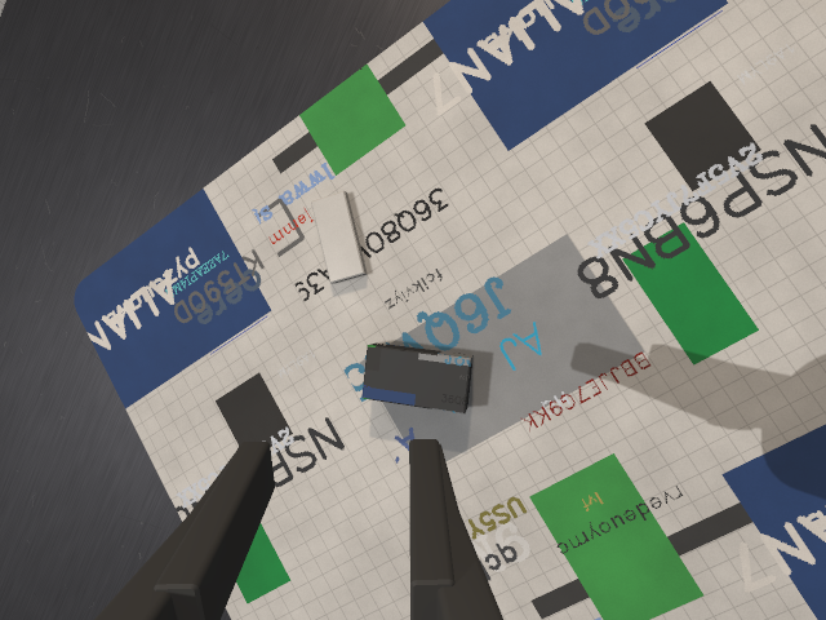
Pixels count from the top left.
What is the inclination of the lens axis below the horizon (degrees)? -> 78 deg
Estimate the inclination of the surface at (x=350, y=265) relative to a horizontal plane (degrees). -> 0 deg
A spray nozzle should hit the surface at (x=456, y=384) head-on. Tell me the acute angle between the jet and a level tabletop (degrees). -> 90 deg
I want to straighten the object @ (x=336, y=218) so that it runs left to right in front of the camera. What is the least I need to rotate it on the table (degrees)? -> 76 deg
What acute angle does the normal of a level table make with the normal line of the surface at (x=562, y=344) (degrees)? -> 0 deg
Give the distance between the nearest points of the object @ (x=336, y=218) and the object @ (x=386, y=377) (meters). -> 0.042 metres
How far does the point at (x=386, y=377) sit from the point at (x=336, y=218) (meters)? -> 0.101 metres
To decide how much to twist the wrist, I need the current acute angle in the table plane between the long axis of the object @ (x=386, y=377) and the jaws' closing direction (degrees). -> 7 deg
